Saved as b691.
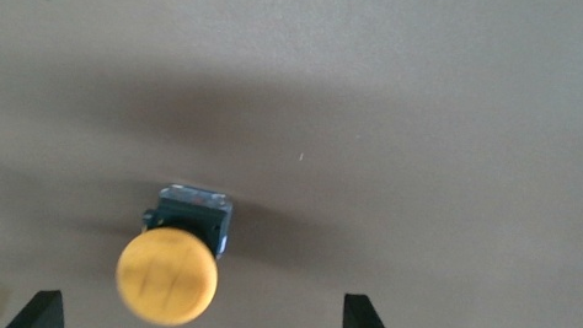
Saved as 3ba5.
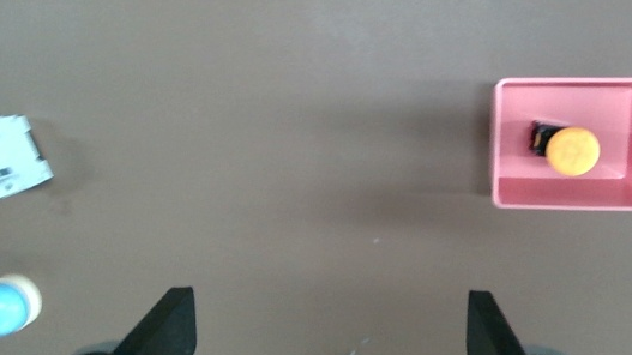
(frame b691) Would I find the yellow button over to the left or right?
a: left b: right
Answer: a
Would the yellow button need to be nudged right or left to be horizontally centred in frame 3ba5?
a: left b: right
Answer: a
